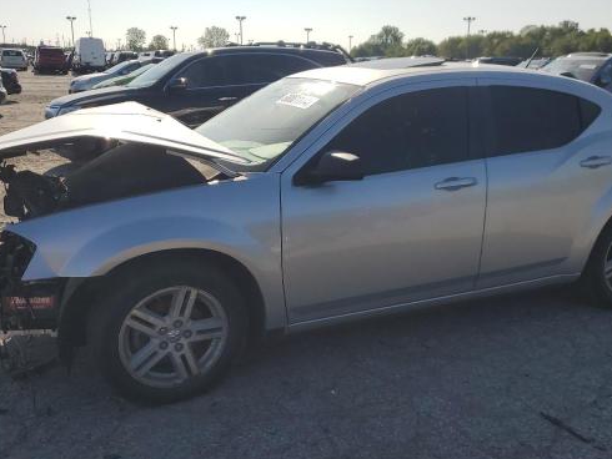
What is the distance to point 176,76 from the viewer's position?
9307 millimetres

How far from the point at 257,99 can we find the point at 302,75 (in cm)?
36

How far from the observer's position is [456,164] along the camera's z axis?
368 centimetres

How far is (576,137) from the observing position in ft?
13.2

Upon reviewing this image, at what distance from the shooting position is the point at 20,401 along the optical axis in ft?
10.9

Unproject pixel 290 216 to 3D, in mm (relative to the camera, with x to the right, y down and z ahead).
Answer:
(-81, -68, 3278)

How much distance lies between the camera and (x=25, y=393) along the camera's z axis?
340cm

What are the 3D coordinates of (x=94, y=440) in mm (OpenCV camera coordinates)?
(-998, 1000, 2984)

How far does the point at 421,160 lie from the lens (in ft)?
11.9

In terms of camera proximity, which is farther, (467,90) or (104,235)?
(467,90)

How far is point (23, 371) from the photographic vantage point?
3472 millimetres

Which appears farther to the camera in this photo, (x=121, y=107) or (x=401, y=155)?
(x=121, y=107)

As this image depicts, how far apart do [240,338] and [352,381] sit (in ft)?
2.23

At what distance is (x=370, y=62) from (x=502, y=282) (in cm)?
177

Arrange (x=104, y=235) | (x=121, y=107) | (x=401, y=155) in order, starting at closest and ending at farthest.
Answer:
(x=104, y=235) < (x=401, y=155) < (x=121, y=107)

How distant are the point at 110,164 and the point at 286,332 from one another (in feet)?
4.46

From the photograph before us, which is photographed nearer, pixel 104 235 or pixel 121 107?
pixel 104 235

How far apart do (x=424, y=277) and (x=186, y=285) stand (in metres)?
1.40

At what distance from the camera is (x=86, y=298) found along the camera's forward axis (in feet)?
10.4

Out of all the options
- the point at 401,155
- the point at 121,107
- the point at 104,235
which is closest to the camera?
the point at 104,235

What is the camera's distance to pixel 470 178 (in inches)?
144

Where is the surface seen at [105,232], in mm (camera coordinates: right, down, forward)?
(-963, 15, 3049)

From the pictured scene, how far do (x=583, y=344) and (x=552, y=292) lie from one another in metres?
0.89
